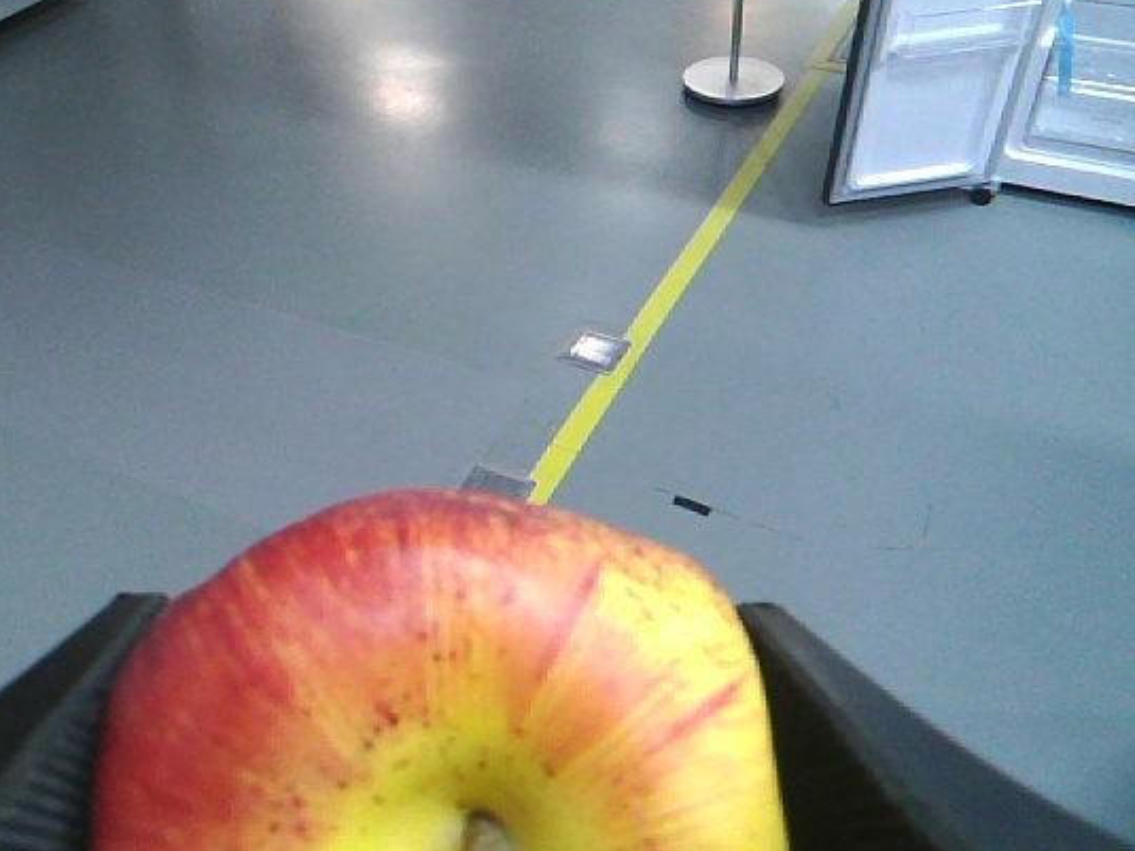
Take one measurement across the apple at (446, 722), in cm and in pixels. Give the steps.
Real size: about 6.1 cm
Edges: (105, 722), (766, 722)
Size in pixels = 766 - 105 = 661 px
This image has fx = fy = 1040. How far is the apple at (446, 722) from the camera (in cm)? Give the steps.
Depth = focal length * real size / size in pixels = 1040 * 6.1 / 661 = 9.6 cm
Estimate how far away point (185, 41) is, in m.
3.408
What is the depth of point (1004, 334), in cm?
203.0
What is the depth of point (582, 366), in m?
2.037
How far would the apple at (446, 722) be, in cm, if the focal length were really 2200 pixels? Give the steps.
Depth = focal length * real size / size in pixels = 2200 * 6.1 / 661 = 20.3 cm
